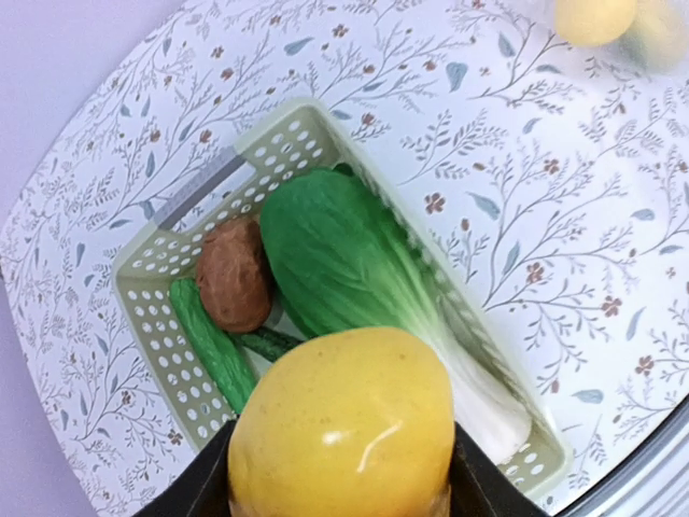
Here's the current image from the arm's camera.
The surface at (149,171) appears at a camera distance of 357 millimetres.
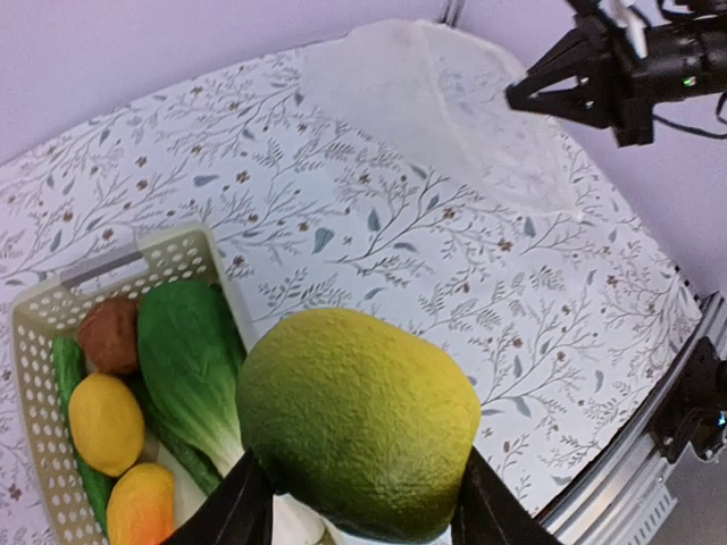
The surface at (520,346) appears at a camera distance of 374 millimetres.
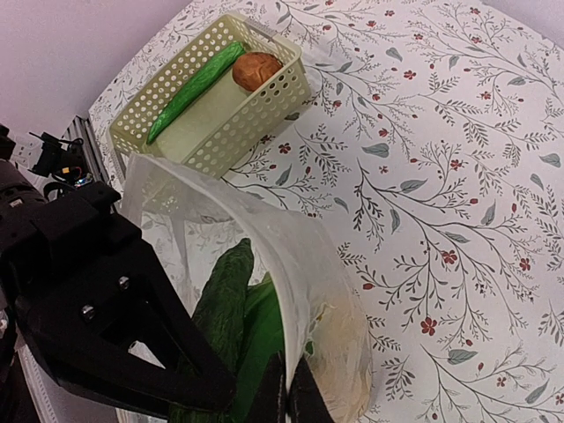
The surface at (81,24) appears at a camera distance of 528 millimetres.
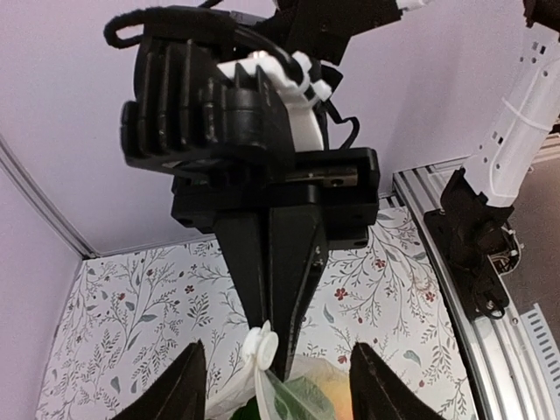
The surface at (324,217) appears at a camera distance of 145 millimetres.
